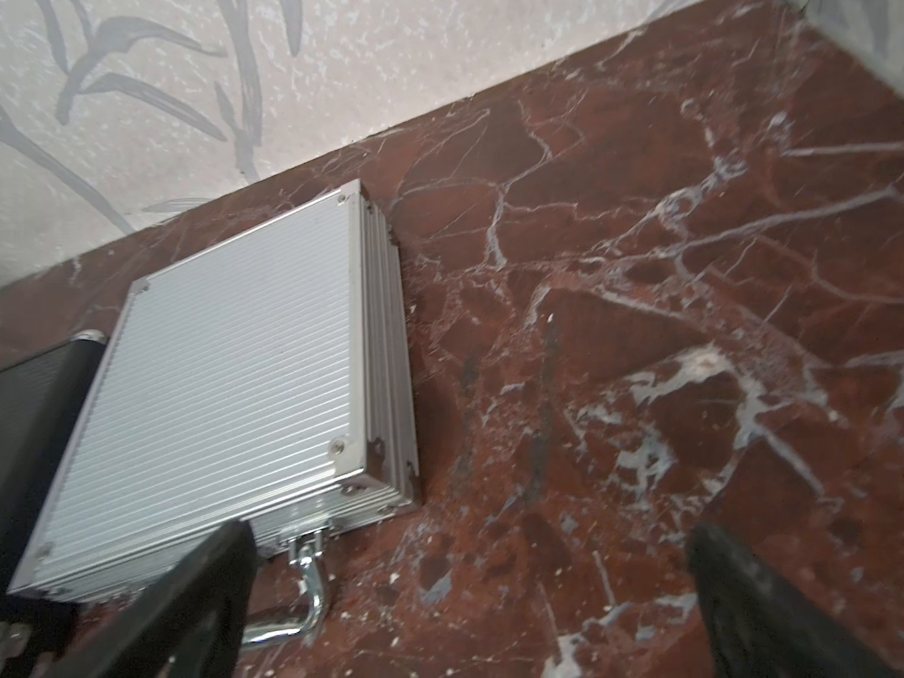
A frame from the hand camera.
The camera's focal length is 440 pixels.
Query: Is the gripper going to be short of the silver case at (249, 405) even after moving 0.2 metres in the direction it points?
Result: no
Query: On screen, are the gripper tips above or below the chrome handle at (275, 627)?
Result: The gripper tips appear above the chrome handle at (275, 627) in the shot.
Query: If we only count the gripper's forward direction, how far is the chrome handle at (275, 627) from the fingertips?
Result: Around 6.8 centimetres forward.
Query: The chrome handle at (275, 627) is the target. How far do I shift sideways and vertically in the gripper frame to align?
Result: It's 10.1 centimetres to the left and 16.0 centimetres down.
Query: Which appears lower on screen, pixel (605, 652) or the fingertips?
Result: Pixel (605, 652) is lower in the picture.
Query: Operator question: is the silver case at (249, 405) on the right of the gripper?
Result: no
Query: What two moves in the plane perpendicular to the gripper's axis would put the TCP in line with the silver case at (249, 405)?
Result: The alignment correction needed for the silver case at (249, 405) in the gripper's own frame is 12.0 centimetres to the left and 7.2 centimetres down.
